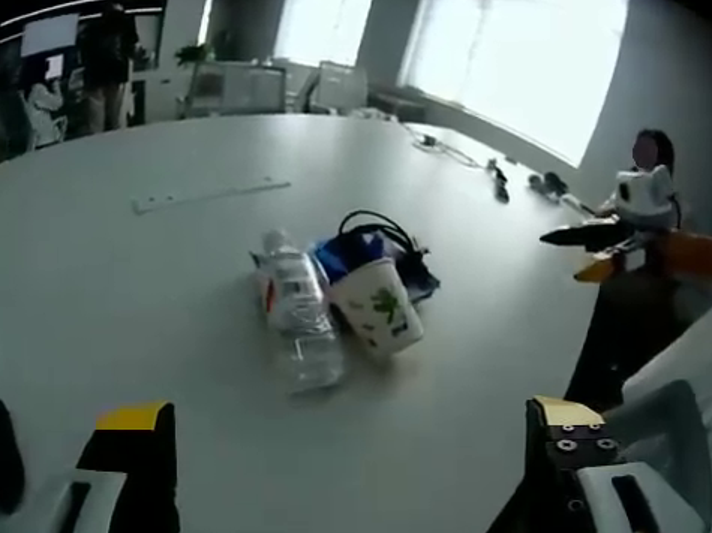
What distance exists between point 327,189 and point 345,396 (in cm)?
43.1

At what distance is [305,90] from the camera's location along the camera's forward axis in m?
2.282

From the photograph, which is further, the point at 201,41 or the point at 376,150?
the point at 201,41

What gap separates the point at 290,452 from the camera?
8.24 inches

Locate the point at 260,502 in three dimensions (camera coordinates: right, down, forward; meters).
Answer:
(-0.065, 0.166, 0.171)

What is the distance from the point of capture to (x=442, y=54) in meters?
2.185

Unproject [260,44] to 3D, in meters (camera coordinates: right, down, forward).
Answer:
(-1.434, -3.452, 3.877)

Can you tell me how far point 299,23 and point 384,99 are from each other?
2352 millimetres

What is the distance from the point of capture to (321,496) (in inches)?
7.34

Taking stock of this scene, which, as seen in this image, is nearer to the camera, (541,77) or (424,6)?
(541,77)

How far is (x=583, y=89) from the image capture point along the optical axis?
4.998 ft

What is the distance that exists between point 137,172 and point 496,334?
0.682 m

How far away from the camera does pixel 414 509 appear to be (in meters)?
0.189

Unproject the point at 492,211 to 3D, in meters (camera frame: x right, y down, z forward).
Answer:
(0.348, -0.139, 0.751)

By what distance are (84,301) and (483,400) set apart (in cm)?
43.9

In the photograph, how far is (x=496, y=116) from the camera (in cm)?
209.0

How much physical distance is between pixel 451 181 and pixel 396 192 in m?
0.277

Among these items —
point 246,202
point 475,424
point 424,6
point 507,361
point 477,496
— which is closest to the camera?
point 477,496

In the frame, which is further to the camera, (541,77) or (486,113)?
(486,113)

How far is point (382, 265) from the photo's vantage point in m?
0.290

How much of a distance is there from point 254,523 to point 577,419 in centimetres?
20.4

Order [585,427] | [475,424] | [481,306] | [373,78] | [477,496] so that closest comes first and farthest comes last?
[585,427] → [477,496] → [475,424] → [481,306] → [373,78]

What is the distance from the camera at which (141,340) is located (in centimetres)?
24.5
